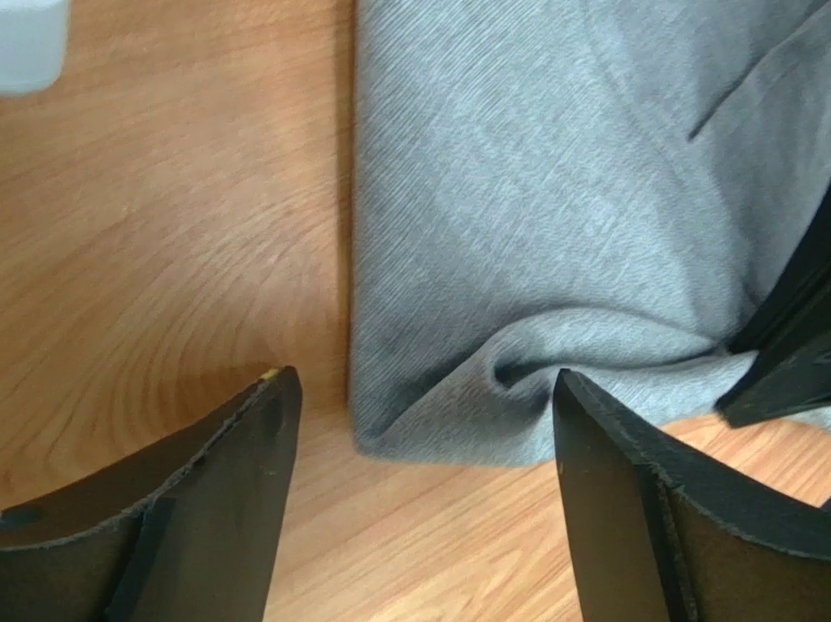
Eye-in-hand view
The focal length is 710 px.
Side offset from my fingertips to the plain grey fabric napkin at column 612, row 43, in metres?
right 0.05

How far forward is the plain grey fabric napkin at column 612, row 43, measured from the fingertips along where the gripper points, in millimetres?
96

